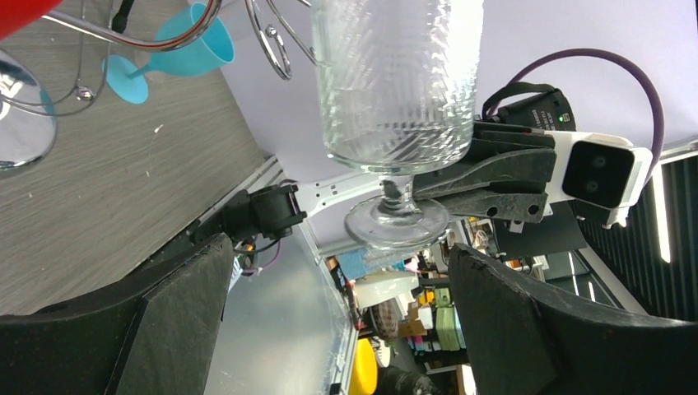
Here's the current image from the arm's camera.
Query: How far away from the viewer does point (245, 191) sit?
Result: 72.3 centimeters or so.
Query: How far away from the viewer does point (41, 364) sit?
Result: 5.5 centimeters or so.
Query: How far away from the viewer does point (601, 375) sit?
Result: 6.0 centimeters or so.
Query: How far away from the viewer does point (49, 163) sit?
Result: 39.2 centimeters or so.
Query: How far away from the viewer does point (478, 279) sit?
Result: 11.1 centimeters or so.
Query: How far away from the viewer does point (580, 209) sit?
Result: 25.8 centimeters or so.
